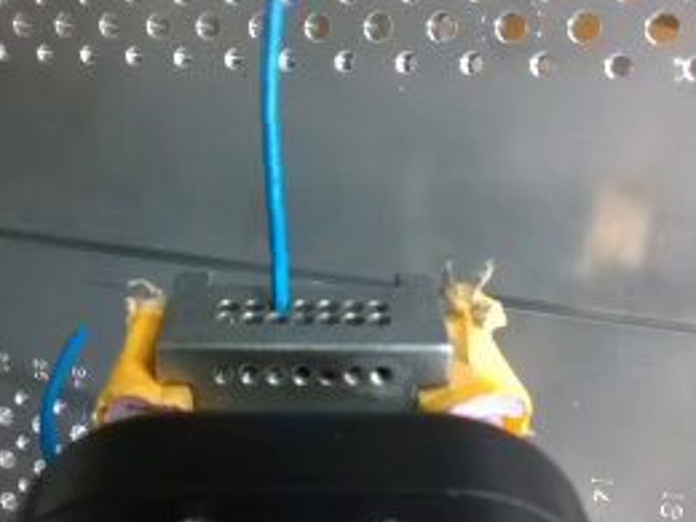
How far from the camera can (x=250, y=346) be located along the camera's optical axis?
4.49 inches

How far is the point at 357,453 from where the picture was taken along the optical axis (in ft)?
0.269

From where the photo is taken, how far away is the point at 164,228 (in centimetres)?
29.1

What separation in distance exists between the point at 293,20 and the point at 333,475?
0.205 m

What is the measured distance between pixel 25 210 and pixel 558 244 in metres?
0.204

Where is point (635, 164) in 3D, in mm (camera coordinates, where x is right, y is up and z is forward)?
(80, 27, 230)

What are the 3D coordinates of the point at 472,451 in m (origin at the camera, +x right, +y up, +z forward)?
(0.013, -0.020, 0.083)

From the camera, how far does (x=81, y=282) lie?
0.309 metres

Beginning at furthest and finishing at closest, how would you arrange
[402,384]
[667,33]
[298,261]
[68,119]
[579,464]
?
[68,119] → [298,261] → [579,464] → [667,33] → [402,384]

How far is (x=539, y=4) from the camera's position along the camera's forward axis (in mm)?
232

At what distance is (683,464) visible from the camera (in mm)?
241

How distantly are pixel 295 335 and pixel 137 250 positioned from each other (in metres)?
0.196

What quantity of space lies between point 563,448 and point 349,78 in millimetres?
133

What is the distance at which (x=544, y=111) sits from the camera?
0.236m

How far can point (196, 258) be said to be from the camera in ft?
0.945

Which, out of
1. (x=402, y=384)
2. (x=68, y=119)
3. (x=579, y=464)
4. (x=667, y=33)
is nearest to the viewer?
(x=402, y=384)

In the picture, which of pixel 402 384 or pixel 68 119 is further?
pixel 68 119

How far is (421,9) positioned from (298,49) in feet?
0.137

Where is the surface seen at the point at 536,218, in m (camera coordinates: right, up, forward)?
(0.056, 0.013, 0.243)

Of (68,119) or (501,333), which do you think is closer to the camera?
(501,333)

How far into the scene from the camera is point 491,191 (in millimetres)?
246

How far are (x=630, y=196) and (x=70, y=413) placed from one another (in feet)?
0.750

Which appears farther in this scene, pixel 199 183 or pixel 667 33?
pixel 199 183
